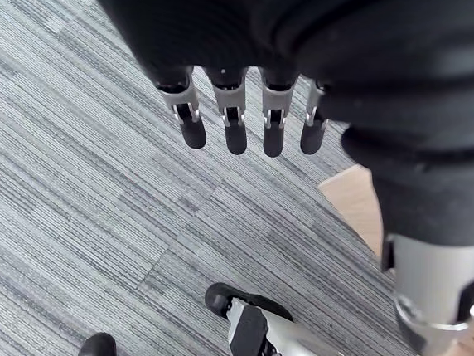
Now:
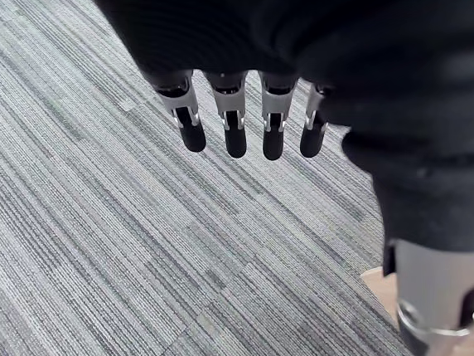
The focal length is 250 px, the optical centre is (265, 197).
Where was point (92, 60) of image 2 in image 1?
out of view
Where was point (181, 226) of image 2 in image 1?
[146, 158]
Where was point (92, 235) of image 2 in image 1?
[58, 175]
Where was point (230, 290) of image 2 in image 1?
[204, 212]
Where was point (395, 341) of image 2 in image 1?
[349, 236]
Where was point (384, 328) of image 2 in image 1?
[339, 227]
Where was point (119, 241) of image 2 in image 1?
[87, 178]
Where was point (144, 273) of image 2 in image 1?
[119, 205]
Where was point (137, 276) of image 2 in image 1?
[113, 209]
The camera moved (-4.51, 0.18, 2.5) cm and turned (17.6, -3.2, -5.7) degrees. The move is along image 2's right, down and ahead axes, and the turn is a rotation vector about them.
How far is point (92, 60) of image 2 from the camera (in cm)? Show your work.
Match in image 1: out of view, so can't triangulate
Estimated depth: about 65.6 cm
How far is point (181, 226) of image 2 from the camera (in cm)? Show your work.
Match in image 1: (146, 158)
Lens distortion: small
Corrected for the turn = (146, 158) rotated by (-17.6, 3.2, 5.7) degrees = (164, 225)
Shift in x = 164 - 181 = -17 px
Pixels from centre = 164 - 265 = -101 px
Depth = (focal length * move right - pixels from centre * move ahead) / shift = (250 * (-4.51) - (-101) * 2.5) / (-17) = (-1127.5 - (-252.5)) / (-17) = -875 / (-17) = 51.5 cm
